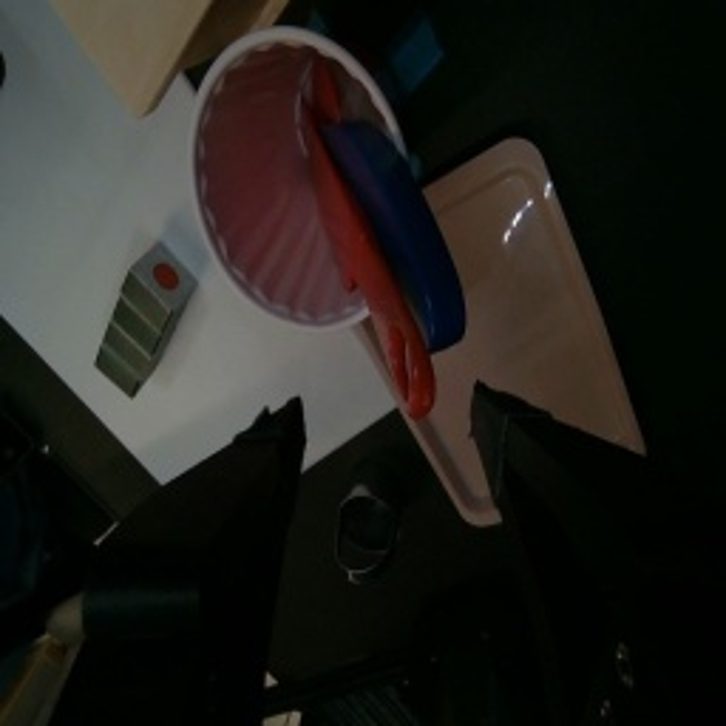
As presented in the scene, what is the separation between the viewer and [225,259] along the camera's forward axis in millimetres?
213

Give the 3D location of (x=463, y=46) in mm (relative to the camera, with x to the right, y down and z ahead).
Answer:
(55, -133, 246)

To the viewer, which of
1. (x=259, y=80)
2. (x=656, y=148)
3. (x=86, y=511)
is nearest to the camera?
(x=259, y=80)

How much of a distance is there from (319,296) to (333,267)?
1.7 cm

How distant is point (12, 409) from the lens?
1.527ft

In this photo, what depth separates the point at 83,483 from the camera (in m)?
0.499

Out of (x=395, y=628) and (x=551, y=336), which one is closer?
(x=551, y=336)

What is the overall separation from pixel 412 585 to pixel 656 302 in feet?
0.979

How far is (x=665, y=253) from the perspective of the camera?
10.65 inches

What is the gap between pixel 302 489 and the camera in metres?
0.428

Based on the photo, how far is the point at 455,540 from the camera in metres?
0.414

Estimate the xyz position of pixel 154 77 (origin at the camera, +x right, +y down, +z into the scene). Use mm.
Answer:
(-86, -87, 178)

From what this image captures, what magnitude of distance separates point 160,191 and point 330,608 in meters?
0.369

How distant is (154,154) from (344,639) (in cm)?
43.3

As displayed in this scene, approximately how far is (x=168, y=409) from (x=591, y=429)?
1.204 ft

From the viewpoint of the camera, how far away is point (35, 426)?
47.3cm

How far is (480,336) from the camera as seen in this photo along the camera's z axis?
0.322 metres

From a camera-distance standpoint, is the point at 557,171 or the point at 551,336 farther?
the point at 551,336

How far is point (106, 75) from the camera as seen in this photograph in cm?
18.2

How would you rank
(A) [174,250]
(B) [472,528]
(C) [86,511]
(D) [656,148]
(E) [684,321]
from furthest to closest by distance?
(C) [86,511], (B) [472,528], (A) [174,250], (E) [684,321], (D) [656,148]

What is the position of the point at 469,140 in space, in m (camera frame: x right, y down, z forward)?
(0.062, -0.101, 0.266)

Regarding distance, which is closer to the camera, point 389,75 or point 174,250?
point 389,75

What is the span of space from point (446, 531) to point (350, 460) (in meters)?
0.104
